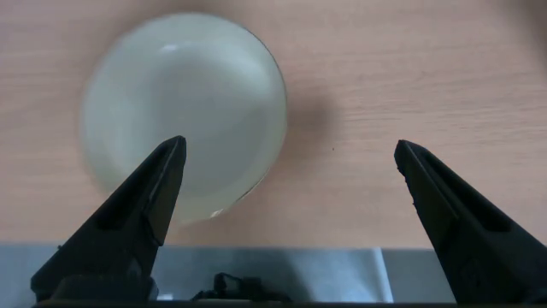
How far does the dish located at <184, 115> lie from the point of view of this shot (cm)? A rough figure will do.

20 cm

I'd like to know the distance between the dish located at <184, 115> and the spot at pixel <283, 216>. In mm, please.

101 mm

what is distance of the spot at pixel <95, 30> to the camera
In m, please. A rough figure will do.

0.23 m

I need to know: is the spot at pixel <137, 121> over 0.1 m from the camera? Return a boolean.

true

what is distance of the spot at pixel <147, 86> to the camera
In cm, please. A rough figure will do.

21 cm

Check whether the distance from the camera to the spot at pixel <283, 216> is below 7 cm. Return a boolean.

false

